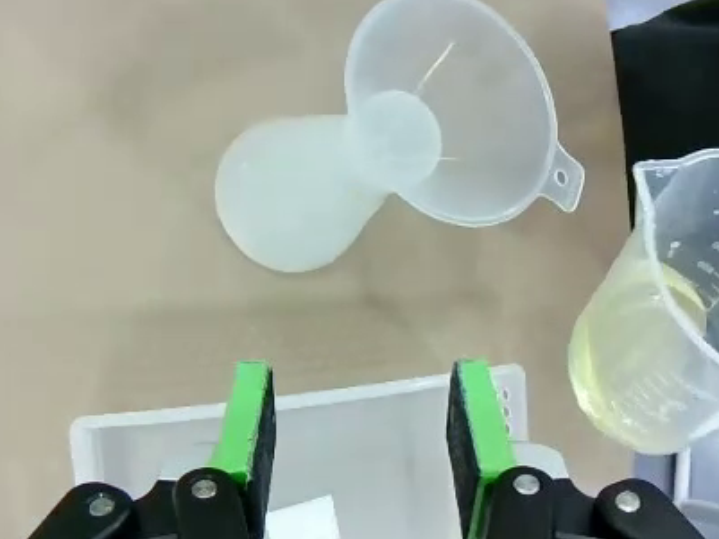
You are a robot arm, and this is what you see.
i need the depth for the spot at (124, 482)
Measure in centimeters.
38.0 centimeters.

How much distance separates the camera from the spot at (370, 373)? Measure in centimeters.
45.7 centimeters.

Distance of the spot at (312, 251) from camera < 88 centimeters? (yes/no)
Yes.

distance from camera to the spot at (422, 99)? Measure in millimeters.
292 millimeters.

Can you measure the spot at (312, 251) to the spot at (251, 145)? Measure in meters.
0.080 meters.

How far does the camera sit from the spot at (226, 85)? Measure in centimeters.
42.7 centimeters.

